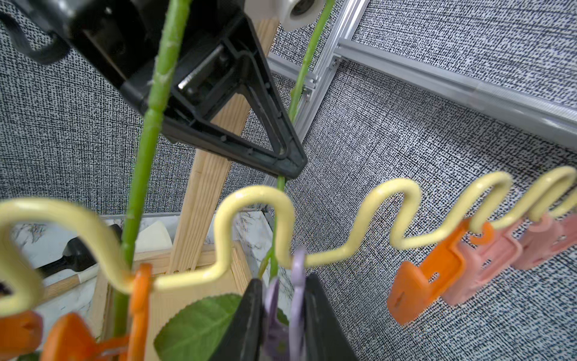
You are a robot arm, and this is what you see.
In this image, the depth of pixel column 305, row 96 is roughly 49.9 cm.
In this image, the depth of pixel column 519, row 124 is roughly 23.5 cm.
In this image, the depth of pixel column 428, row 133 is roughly 34.1 cm.
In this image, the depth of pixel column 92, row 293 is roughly 31.7 cm.
